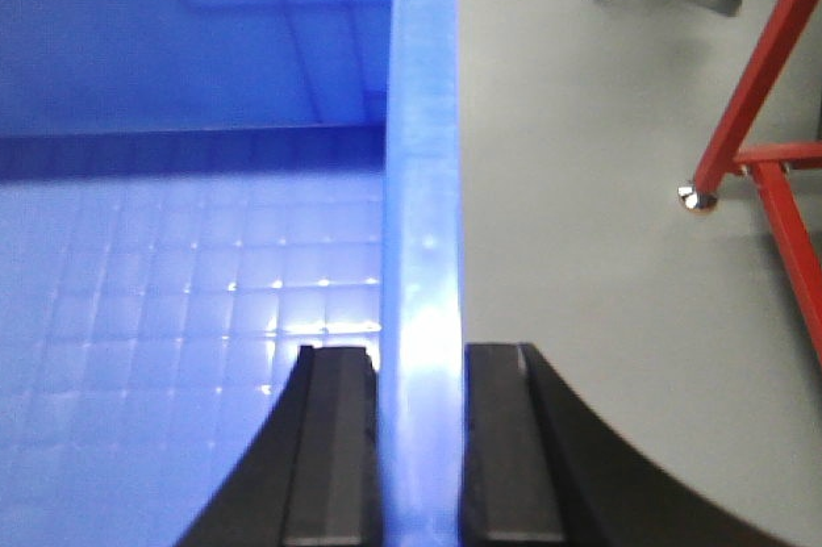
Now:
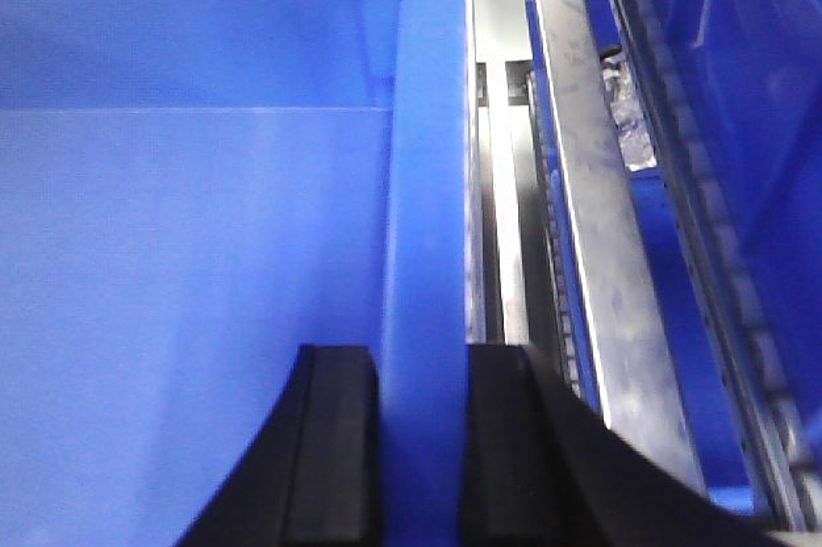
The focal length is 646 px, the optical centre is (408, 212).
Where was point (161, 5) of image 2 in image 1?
[170, 28]
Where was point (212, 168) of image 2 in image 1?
[219, 183]
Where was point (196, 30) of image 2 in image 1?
[204, 51]
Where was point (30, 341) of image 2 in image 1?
[48, 350]
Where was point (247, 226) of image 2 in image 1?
[254, 239]
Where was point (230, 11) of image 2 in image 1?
[237, 34]
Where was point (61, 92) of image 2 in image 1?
[72, 108]
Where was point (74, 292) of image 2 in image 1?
[89, 303]
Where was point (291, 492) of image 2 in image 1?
on the gripper
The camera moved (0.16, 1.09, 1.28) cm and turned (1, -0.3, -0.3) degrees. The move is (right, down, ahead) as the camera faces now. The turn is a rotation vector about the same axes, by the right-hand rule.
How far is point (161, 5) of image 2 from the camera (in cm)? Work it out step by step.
Match in image 1: (170, 28)
Lens distortion: small
Corrected for the turn = (170, 28) rotated by (-1, 0.3, 0.3) degrees = (176, 39)
Disparity in y = 39 - 5 = 34 px
Pixels from centre = 39 - 212 = -173 px
Depth = (focal length * move down - pixels from centre * move ahead) / disparity = (646 * 1.09 - (-173) * 1.28) / 34 = (704.14 - (-221.44)) / 34 = 925.58 / 34 = 27.2 cm
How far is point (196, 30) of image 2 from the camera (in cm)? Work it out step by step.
Match in image 1: (204, 51)
Lens distortion: small
Corrected for the turn = (204, 51) rotated by (-1, 0.3, 0.3) degrees = (209, 62)
Disparity in y = 62 - 30 = 32 px
Pixels from centre = 62 - 212 = -150 px
Depth = (focal length * move down - pixels from centre * move ahead) / disparity = (646 * 1.09 - (-150) * 1.28) / 32 = (704.14 - (-192)) / 32 = 896.14 / 32 = 28.0 cm
